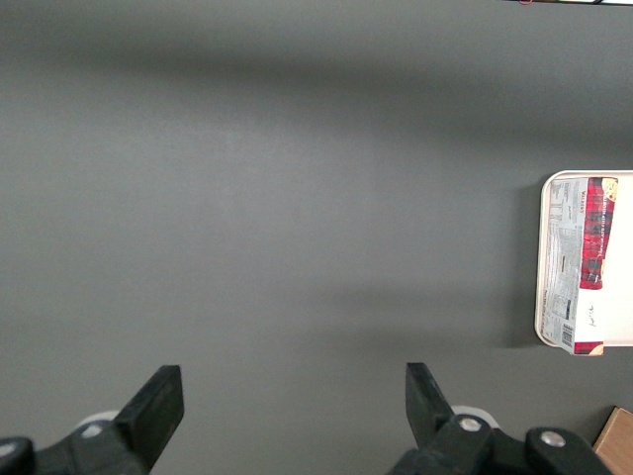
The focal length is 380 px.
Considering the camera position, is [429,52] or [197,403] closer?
[429,52]

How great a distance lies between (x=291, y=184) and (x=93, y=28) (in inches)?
13.76

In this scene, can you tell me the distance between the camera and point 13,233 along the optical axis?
1.850 ft

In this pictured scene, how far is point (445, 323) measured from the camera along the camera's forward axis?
59.3cm

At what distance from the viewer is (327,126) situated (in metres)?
0.56

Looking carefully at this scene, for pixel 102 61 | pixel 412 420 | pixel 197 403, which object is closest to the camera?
pixel 412 420

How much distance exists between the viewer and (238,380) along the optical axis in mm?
598

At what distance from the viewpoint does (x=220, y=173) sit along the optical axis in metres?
0.56

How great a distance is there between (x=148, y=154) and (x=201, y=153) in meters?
0.08

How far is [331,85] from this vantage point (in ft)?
1.80

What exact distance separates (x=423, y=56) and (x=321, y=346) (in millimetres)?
454

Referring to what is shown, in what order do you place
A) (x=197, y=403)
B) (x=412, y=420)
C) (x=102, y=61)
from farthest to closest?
(x=197, y=403) → (x=102, y=61) → (x=412, y=420)

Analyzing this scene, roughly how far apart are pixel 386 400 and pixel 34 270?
574 millimetres

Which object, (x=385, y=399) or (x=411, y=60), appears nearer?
(x=411, y=60)

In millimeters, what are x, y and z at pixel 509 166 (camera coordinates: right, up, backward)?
(283, 113, -568)

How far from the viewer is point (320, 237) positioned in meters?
0.57

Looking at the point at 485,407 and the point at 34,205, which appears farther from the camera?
the point at 485,407

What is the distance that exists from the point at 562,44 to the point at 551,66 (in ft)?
0.11

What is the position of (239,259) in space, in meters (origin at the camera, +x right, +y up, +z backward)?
(-0.119, -0.026, -0.576)

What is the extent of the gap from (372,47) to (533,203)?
1.086ft

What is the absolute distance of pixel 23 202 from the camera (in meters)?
0.56

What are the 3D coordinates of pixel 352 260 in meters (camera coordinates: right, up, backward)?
(0.050, -0.027, -0.579)

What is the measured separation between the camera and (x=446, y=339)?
59.8 cm
